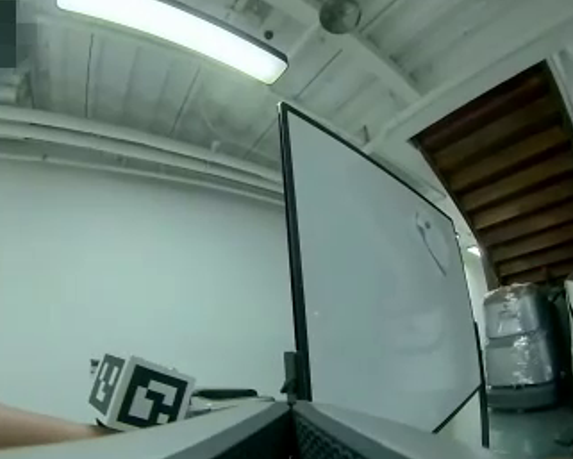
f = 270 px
So how far away from us is the spot at pixel (109, 208) in this picture? Measure in metres.
Answer:
~1.90 m
Which one is deeper in the image, the spot at pixel (509, 272) or the spot at pixel (404, 108)?
Answer:
The spot at pixel (509, 272)
distance from the spot at pixel (170, 133) to the spot at pixel (404, 108)? Measure in metres.
Answer:
~1.93 m
Depth estimate for the spot at pixel (170, 133), please. Measure in metres.
Answer:
~2.18 m
How far from the camera would you say the spot at pixel (502, 149) is? Measure in metres.
Answer:
~1.96 m
Camera distance of the spot at pixel (491, 166)? Measure in metres.
Answer:
~2.03 m
